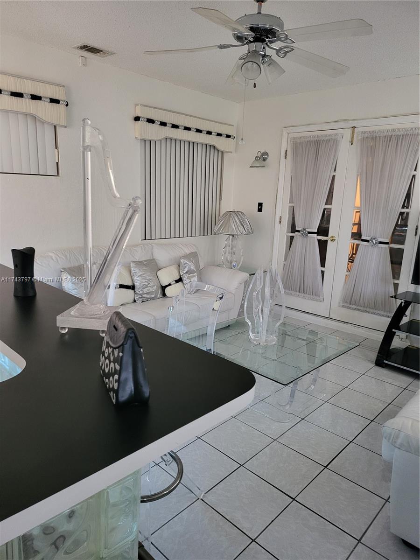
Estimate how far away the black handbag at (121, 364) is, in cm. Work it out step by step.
Edge pixels: (115, 311), (131, 404)
Actual size ~ 25.8 cm
Size in pixels = sqrt((131 - 115)**2 + (404 - 311)**2) = 94 px
Focal length ~ 390 px
Distance from the camera = focal length * actual size / size in pixels = 390 * 25.8 / 94 = 107.0 cm
